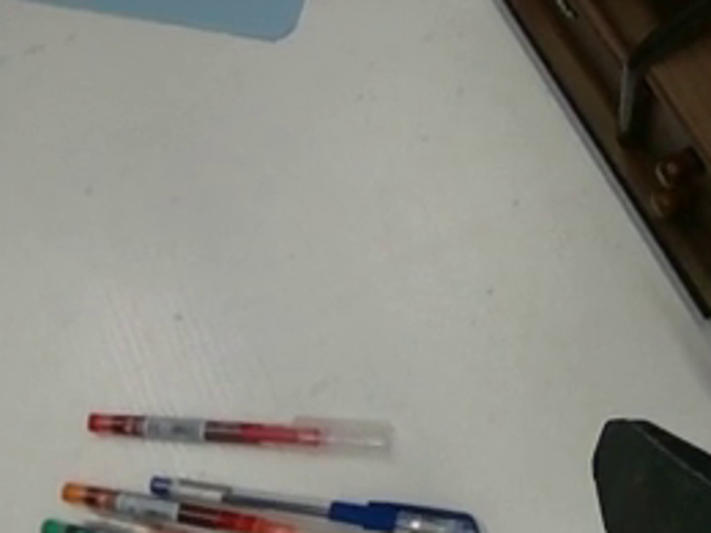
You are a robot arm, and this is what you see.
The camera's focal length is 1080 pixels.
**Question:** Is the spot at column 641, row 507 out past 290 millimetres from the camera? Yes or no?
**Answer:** No

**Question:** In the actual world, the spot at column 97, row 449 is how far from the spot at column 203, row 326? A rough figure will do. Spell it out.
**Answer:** Seventy-six millimetres

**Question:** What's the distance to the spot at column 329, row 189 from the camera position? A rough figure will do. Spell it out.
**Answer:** Five hundred sixteen millimetres

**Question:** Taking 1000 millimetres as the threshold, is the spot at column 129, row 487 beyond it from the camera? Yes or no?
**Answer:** No

